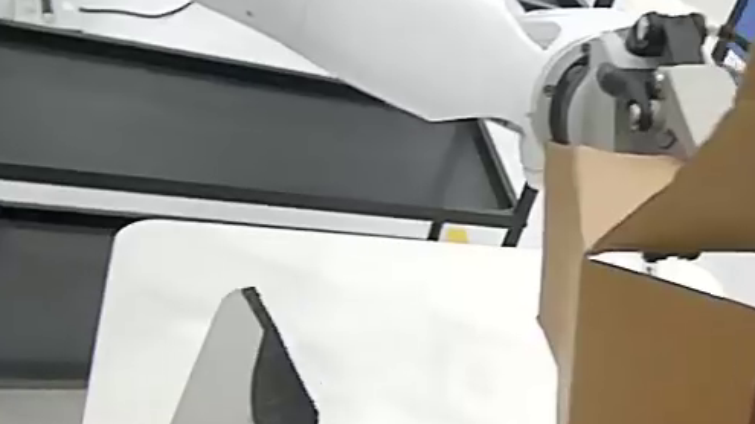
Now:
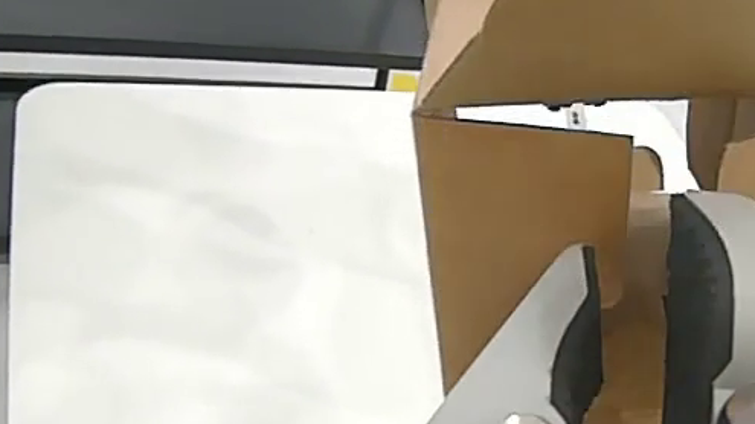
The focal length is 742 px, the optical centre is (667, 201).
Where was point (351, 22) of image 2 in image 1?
[416, 179]
